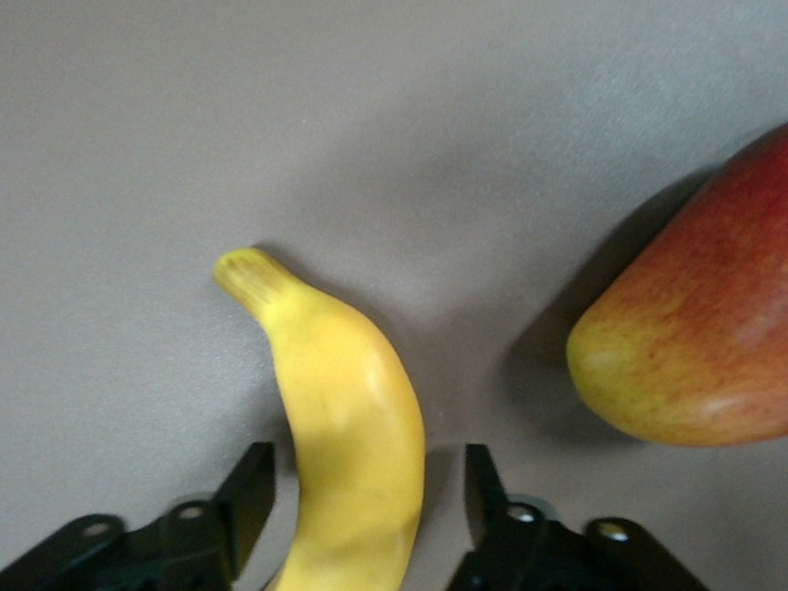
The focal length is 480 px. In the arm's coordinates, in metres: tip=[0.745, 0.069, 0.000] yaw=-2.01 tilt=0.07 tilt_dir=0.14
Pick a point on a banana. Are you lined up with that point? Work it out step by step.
Banana: at (347, 430)
Going straight down, the gripper lands at: (368, 481)
Error right in the picture ≈ -0.002 m
Error up in the picture ≈ 0.026 m
Picture right, in the arm's axes = (cos(yaw), sin(yaw)) = (cos(-2.01), sin(-2.01)) = (-0.425, -0.905)
Picture up, in the arm's axes = (-sin(yaw), cos(yaw)) = (0.905, -0.425)
Move = error right * picture right + error up * picture up = -0.002 * (-0.425, -0.905) + 0.026 * (0.905, -0.425) = (0.024, -0.009) m
Goal = tip + move = (0.745, 0.069) + (0.024, -0.009) = (0.769, 0.060) m
Distance to move = sqrt(0.024^2 + (-0.009)^2) = 0.026 m
Lined up (within 0.02 m)? 0.026 >= 0.02, so no
